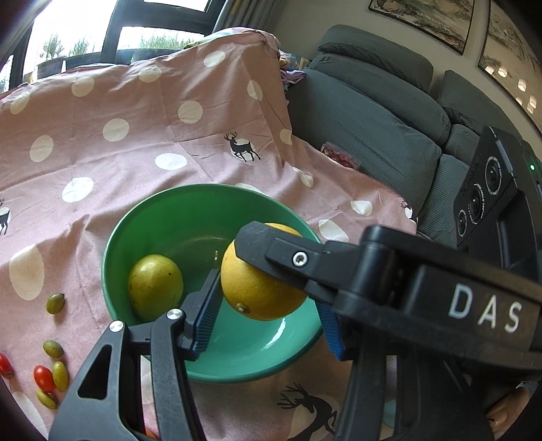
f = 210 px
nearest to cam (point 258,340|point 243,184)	Point 258,340
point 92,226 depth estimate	17.8 cm
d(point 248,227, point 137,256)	15.4 cm
